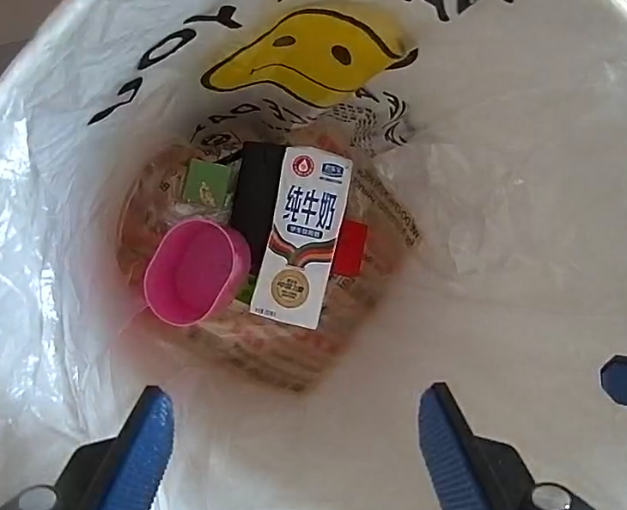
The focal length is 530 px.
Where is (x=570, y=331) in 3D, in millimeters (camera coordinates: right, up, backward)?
(118, -34, -219)

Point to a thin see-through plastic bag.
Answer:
(12, 247)

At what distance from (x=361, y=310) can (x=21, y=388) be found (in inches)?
11.98

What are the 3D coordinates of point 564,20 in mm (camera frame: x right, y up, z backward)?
(83, 77, -147)

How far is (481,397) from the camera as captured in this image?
0.859ft

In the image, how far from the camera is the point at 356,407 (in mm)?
319

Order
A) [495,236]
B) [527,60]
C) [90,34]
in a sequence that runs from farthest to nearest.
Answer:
1. [495,236]
2. [527,60]
3. [90,34]

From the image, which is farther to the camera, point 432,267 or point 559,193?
point 432,267

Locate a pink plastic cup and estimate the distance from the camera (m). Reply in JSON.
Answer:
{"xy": [197, 273], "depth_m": 0.317}

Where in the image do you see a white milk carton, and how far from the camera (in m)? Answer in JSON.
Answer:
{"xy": [300, 238], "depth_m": 0.361}

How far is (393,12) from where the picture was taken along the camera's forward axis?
0.183m

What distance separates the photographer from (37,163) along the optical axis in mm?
113

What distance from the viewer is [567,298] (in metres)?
0.220

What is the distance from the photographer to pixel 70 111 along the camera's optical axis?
0.130m

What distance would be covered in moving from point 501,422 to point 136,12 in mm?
236

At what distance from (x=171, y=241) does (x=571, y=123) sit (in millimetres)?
232

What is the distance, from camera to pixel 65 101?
0.123 metres

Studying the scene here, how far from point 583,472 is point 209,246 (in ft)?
0.792

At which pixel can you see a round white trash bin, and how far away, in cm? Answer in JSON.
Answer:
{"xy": [510, 350], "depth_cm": 25.5}

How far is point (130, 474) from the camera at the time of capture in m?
0.088

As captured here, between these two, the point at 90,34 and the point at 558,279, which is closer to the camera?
the point at 90,34
